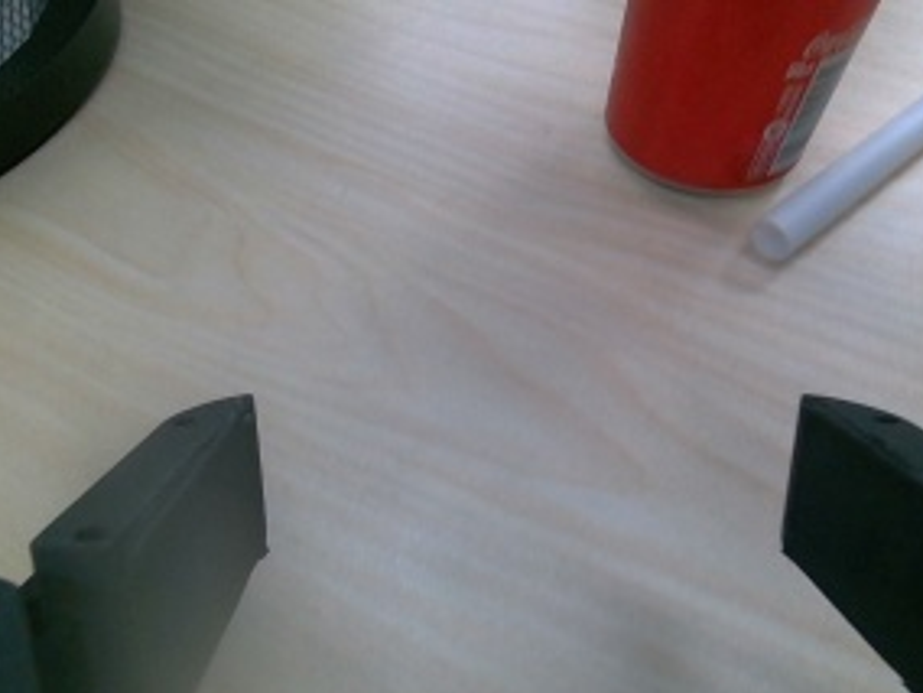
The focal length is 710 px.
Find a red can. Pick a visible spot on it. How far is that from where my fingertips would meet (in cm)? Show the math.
Where the fingertips would meet: at (519, 430), depth ≈ 11.2 cm
Red can: at (729, 66), depth ≈ 16.7 cm
Ahead = object depth - fingertip depth = 16.7 - 11.2 = 5.5 cm
Right of the fingertips ≈ 5.4 cm
Down from the fingertips ≈ -8.3 cm
Distance = sqrt(ahead^2 + right^2 + down^2) = sqrt(5.5^2 + 5.4^2 + (-8.3)^2) = 11.3 cm
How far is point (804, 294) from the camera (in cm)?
17.9
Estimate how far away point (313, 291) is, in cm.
17.9
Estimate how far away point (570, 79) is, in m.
0.224
